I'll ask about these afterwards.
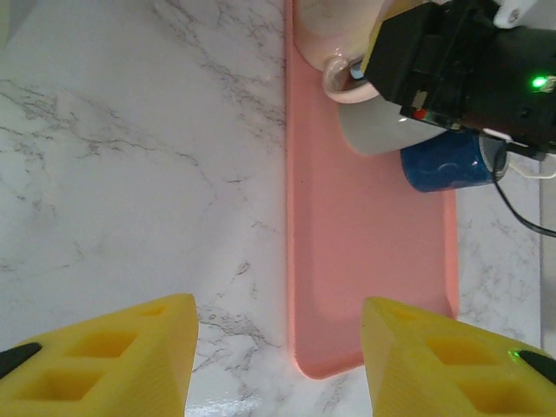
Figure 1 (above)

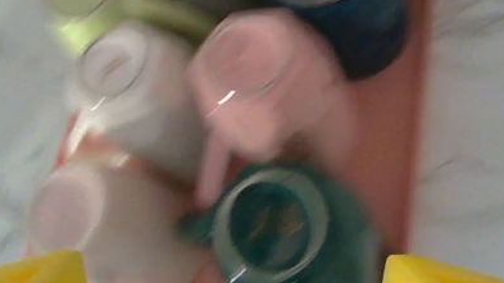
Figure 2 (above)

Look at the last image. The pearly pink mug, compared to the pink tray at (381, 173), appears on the left side in the image.
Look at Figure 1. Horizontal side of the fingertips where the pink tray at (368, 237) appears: right
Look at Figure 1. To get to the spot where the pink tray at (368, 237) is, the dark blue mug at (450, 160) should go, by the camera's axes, 8.8 cm left, 8.0 cm down and 0.1 cm forward.
